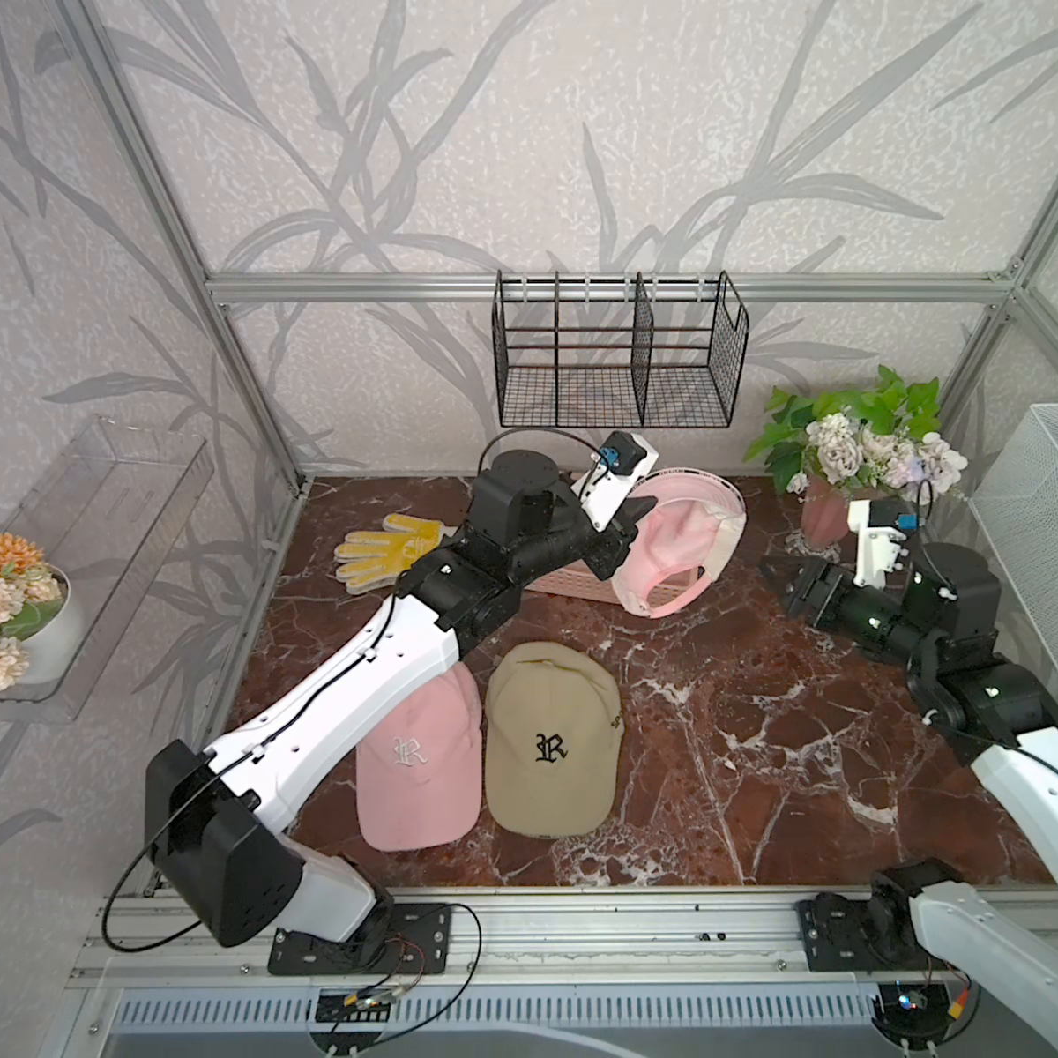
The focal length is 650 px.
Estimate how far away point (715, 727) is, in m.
0.92
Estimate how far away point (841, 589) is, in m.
0.63
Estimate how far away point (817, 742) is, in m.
0.91
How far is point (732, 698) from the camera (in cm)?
94.8
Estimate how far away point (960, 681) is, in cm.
52.7
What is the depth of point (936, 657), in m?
0.55
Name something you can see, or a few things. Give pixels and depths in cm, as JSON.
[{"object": "beige baseball cap", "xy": [553, 717], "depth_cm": 83.0}, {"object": "artificial flower bouquet green leaves", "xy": [886, 434], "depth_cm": 87.0}]
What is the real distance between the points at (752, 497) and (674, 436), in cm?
18.4
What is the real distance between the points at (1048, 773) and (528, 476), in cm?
44.6
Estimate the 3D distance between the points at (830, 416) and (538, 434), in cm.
51.4
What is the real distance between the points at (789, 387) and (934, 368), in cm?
23.8
